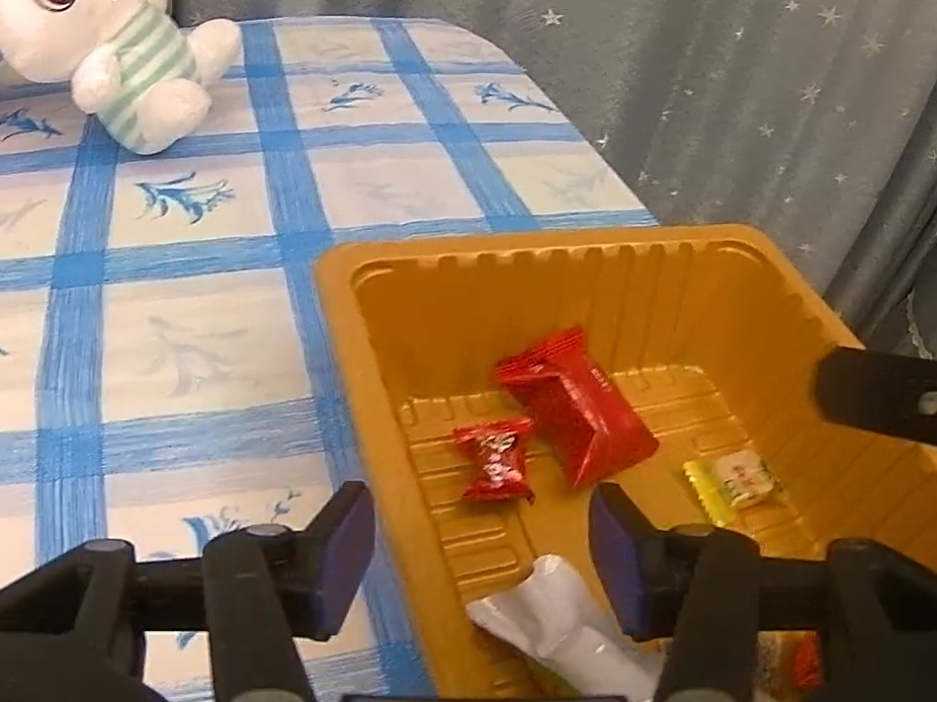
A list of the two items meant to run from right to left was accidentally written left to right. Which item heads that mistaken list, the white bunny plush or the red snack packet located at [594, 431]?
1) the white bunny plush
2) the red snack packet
1)
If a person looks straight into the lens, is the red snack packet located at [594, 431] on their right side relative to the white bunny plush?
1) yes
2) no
2)
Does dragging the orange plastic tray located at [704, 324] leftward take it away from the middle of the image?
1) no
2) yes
1)
